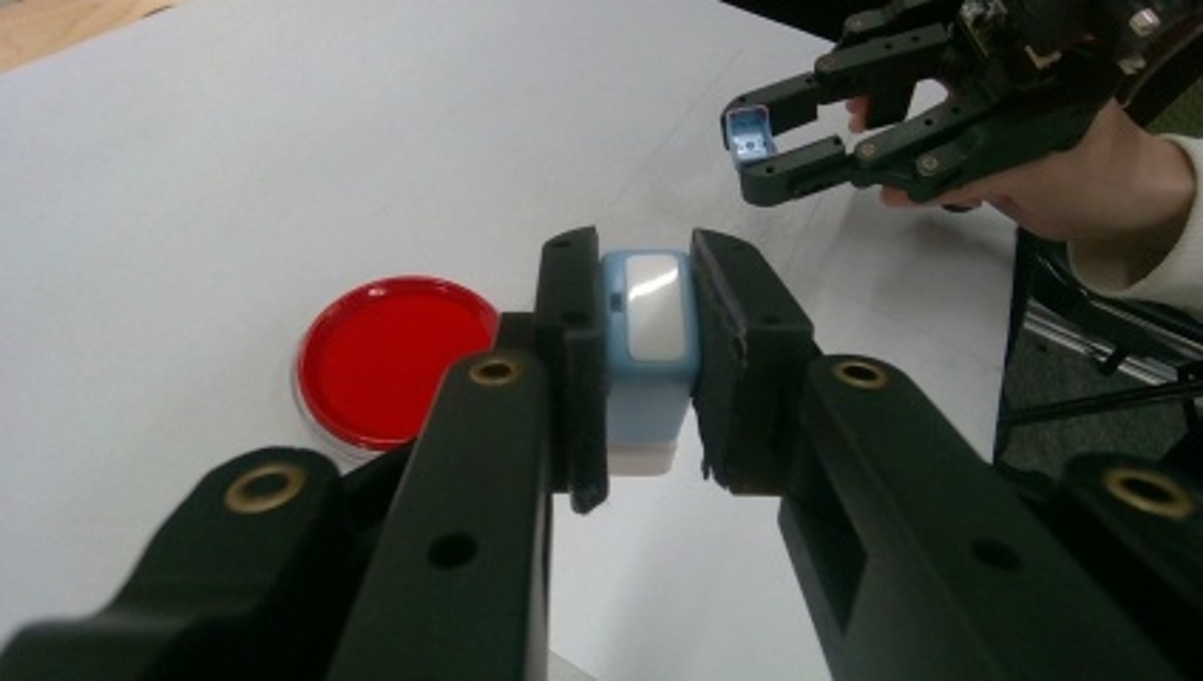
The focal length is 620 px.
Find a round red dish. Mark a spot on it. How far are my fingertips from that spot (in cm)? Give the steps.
Where the fingertips would meet: at (629, 314), depth ≈ 10.8 cm
Round red dish: at (398, 330), depth ≈ 23.3 cm
Forward = object depth − fingertip depth = 23.3 − 10.8 = 12.5 cm
Right of the fingertips ≈ -8.2 cm
Down from the fingertips ≈ 0.1 cm
Straight-line distance = √(forward² + right² + down²) = √(12.5² + (-8.2)² + 0.1²) = 14.9 cm
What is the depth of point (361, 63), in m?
0.354
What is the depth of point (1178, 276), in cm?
26.5
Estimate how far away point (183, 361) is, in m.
0.227
